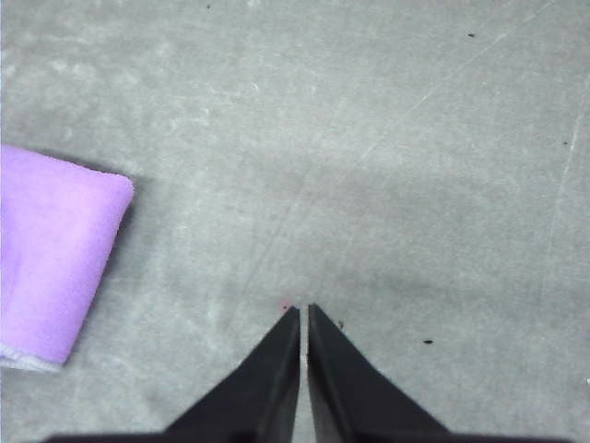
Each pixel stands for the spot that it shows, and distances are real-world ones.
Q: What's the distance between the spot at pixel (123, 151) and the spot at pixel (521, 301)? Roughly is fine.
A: Straight-line distance, the spot at pixel (123, 151) to the spot at pixel (521, 301): 30 cm.
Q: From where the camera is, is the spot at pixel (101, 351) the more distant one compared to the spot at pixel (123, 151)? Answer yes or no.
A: no
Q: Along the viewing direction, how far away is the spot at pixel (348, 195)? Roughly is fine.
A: The distance between the camera and the spot at pixel (348, 195) comes out to 30 cm.
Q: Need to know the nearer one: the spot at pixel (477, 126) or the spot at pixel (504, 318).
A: Looking at the spot at pixel (477, 126) and the spot at pixel (504, 318), the camera sits closer to the spot at pixel (504, 318).
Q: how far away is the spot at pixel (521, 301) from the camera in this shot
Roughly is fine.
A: The camera sees the spot at pixel (521, 301) at a depth of 26 cm.
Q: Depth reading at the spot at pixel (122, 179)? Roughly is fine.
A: The camera is separated from the spot at pixel (122, 179) by 28 cm.
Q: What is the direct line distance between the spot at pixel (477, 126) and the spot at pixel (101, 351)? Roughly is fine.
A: The straight-line distance between the spot at pixel (477, 126) and the spot at pixel (101, 351) is 30 cm.
